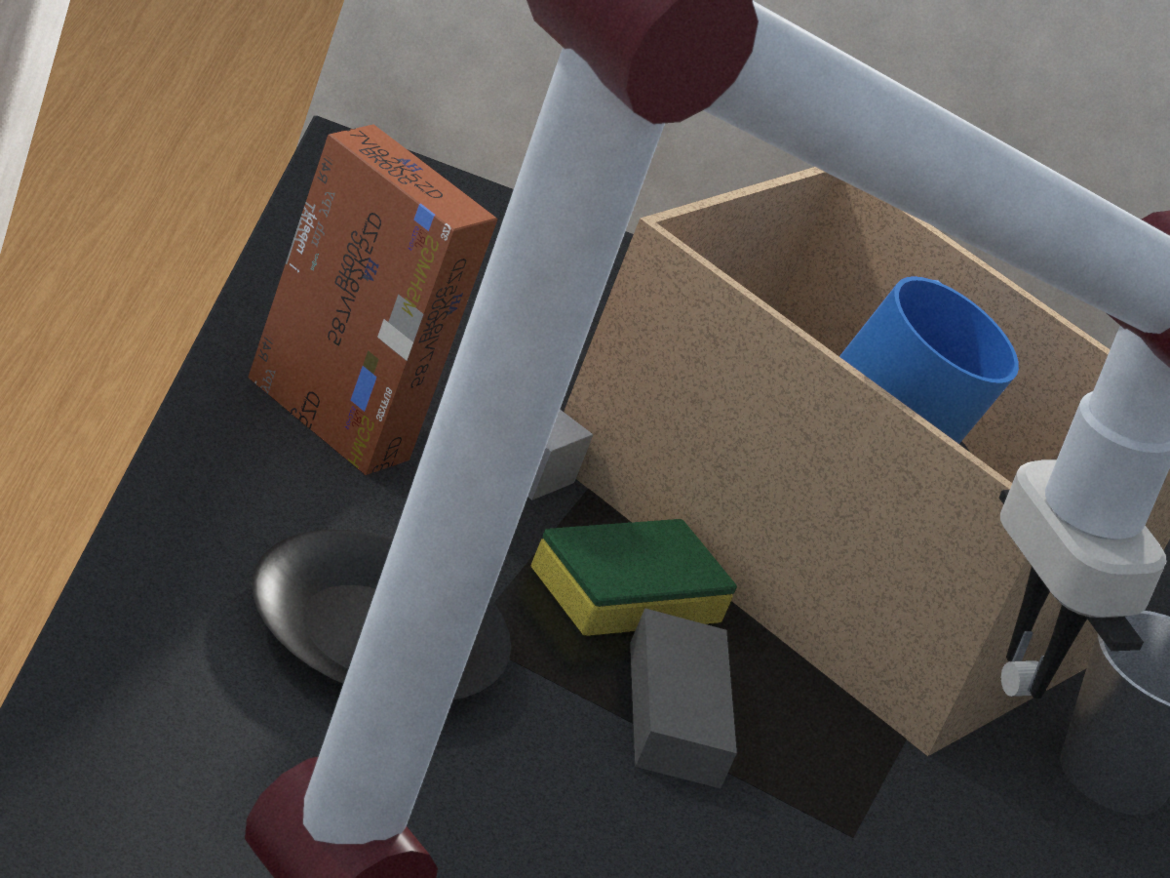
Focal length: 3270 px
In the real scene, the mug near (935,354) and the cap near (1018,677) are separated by 0.7 ft, point to point.
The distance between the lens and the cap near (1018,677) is 5.5 ft.
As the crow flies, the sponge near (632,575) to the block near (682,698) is 0.3 ft.
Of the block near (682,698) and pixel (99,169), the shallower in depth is the block near (682,698).
